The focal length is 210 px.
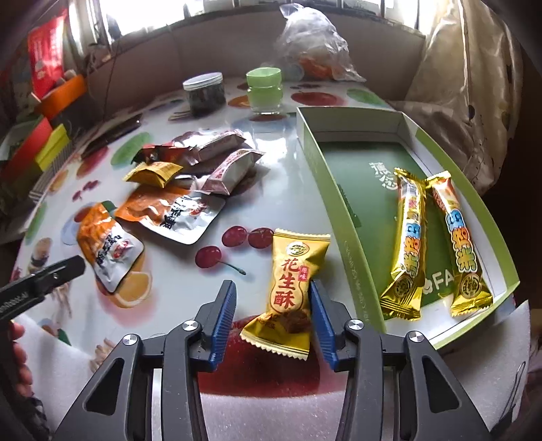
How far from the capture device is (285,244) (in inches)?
5.01

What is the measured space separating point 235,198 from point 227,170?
2.6 centimetres

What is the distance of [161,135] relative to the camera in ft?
0.89

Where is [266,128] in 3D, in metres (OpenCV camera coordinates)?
(-0.006, -0.132, 0.247)

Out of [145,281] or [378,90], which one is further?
[378,90]

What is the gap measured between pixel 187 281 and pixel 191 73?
59.1cm

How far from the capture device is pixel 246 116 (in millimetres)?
275

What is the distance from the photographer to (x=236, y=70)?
44.5 centimetres

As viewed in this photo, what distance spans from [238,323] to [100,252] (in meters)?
0.15

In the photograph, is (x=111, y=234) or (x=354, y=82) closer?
(x=111, y=234)

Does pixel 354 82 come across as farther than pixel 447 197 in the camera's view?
Yes

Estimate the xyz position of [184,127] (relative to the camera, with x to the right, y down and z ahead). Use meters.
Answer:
(-0.135, -0.163, 0.278)

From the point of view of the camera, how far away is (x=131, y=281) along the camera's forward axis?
0.14m

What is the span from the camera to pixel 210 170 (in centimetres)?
20.4

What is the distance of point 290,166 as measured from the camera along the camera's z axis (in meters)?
0.20

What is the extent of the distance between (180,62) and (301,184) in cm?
56.3

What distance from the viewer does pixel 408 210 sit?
12.9 centimetres

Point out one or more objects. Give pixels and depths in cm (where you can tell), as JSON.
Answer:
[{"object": "green-lidded jar", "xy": [264, 90], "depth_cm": 25.0}, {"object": "green box", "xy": [325, 190], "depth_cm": 15.6}, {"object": "yellow peanut-candy packet", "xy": [291, 292], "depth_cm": 10.5}, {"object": "dark jar", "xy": [204, 93], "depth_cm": 27.9}, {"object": "plastic bag", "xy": [312, 48]}]
